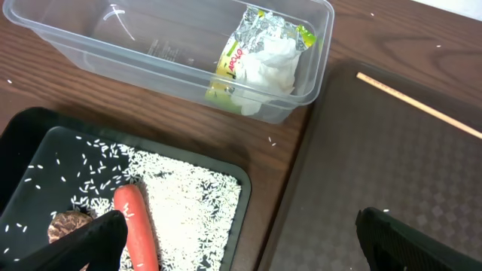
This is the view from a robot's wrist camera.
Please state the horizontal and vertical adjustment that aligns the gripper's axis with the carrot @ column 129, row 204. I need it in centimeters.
Go 11.8 cm to the left and 10.5 cm down.
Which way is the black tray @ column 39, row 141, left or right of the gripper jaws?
Confirmed: left.
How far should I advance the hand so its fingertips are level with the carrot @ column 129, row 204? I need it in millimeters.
Roughly 127 mm ahead of the tips.
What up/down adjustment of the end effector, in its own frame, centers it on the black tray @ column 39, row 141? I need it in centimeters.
It's 6.2 cm down.
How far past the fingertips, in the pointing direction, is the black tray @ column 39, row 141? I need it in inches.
About 7.4 in along the axis.
